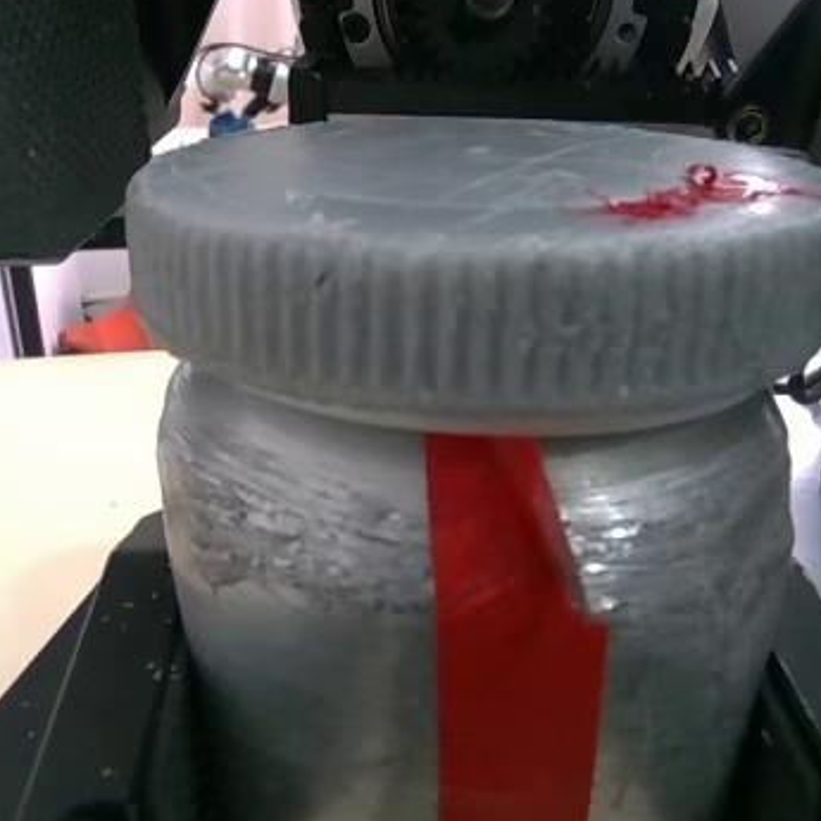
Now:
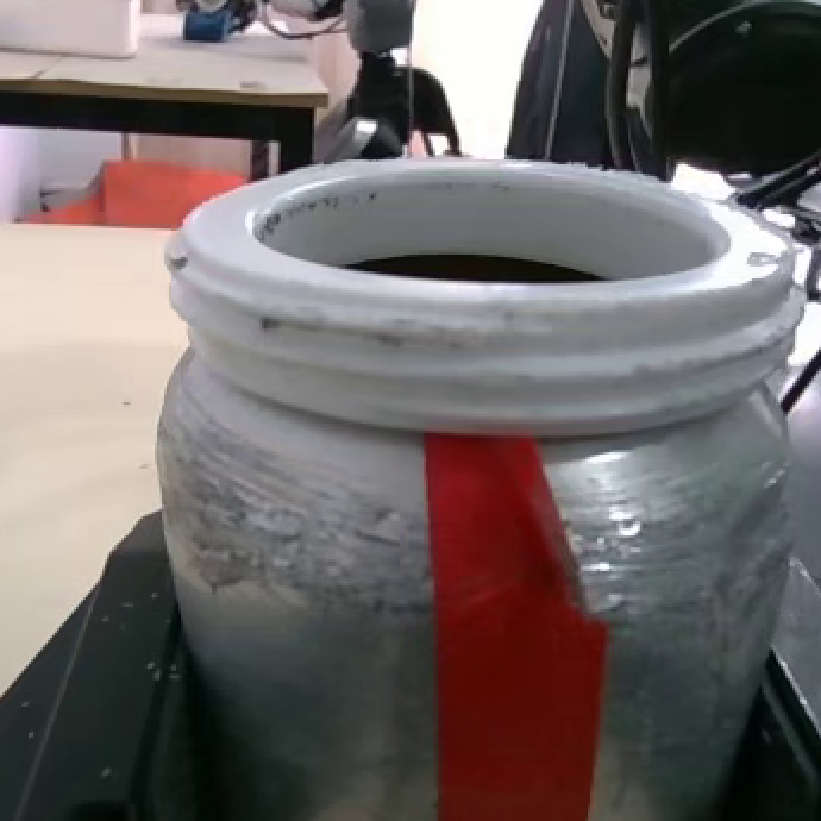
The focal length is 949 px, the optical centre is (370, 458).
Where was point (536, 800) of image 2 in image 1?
on the gripper
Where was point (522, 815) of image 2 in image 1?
on the gripper
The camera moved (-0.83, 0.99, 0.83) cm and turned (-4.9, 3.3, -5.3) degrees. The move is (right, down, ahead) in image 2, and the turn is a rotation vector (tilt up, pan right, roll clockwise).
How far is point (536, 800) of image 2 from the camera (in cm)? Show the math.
In image 1: it moves with the camera, so can't triangulate
Depth by eye ≈ 6.0 cm
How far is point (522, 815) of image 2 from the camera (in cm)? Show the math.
In image 1: it moves with the camera, so can't triangulate
Depth by eye ≈ 6.1 cm
